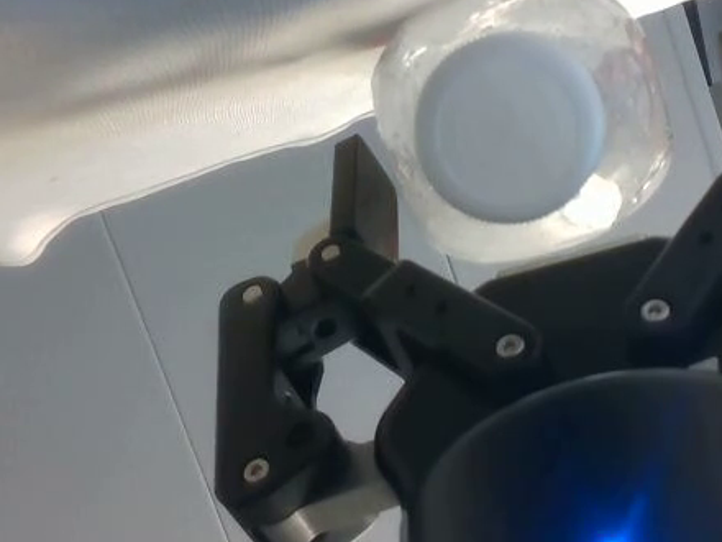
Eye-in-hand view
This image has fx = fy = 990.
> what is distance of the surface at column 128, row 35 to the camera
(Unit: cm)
13.9 cm.
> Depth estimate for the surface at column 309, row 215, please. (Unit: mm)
1184 mm.
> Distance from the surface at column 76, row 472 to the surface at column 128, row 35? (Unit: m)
1.114 m.
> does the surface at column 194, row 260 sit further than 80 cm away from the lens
Yes.
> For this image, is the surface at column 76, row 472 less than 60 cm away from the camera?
No.
